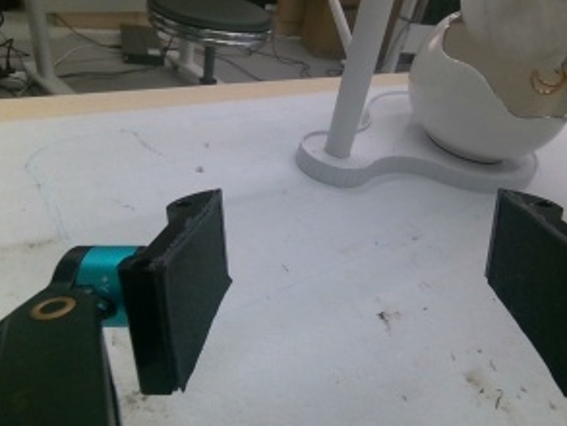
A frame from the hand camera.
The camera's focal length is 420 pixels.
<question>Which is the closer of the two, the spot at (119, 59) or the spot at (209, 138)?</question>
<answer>spot at (209, 138)</answer>
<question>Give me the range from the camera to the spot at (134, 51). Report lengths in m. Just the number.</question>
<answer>2.03</answer>
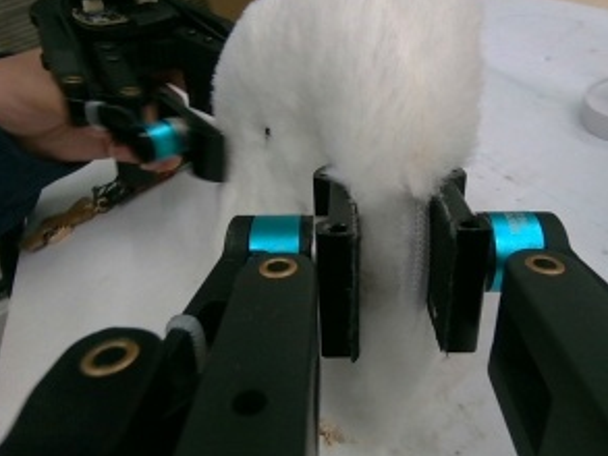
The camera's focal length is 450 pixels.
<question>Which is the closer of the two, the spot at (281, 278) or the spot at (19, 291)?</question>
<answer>spot at (281, 278)</answer>
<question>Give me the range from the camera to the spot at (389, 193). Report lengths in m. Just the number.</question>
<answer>0.10</answer>
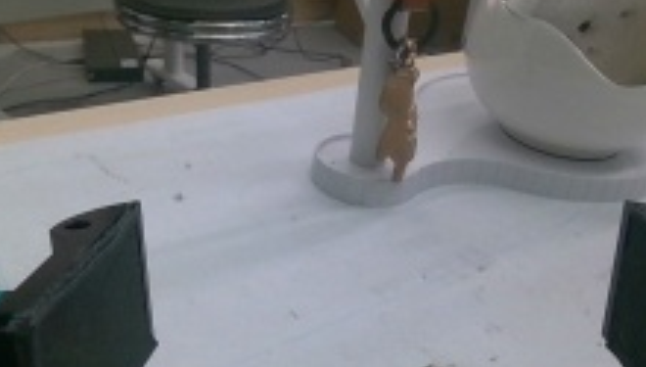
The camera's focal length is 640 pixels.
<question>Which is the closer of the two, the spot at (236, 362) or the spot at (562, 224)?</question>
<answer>spot at (236, 362)</answer>
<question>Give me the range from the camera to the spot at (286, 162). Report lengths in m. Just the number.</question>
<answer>0.36</answer>
